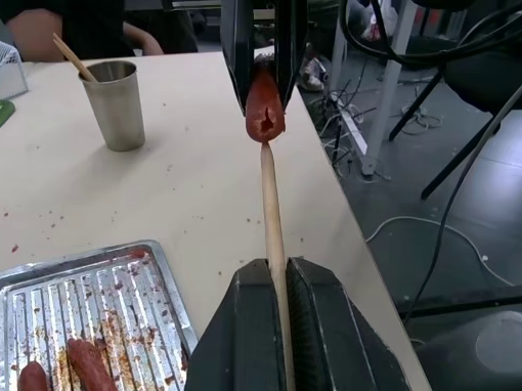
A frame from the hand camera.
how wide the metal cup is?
0.05m.
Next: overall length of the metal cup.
0.10m.
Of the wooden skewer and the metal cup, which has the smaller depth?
The wooden skewer.
